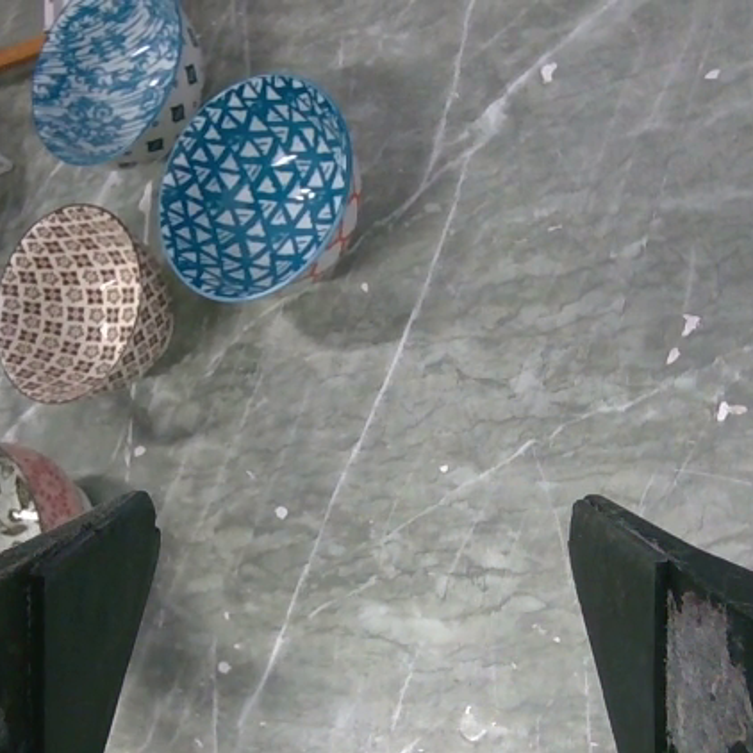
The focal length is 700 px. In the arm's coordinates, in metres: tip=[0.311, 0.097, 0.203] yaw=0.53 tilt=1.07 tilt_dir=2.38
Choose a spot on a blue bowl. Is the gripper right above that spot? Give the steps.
Blue bowl: at (261, 173)
Going straight down, the gripper lands at: (566, 508)
Error right in the image ≈ -0.160 m
Error up in the image ≈ 0.185 m
Image right, in the arm's axes = (cos(yaw), sin(yaw)) = (cos(0.53), sin(0.53)) = (0.863, 0.506)
Image up, in the arm's axes = (-sin(yaw), cos(yaw)) = (-0.506, 0.863)
Move = error right × image right + error up × image up = -0.160 × (0.863, 0.506) + 0.185 × (-0.506, 0.863) = (-0.232, 0.079) m
Goal = tip + move = (0.311, 0.097) + (-0.232, 0.079) = (0.079, 0.176) m
Distance to move = √((-0.232)² + 0.079²) = 0.245 m
Lined up (within 0.02 m)? 0.245 ≥ 0.02, so no
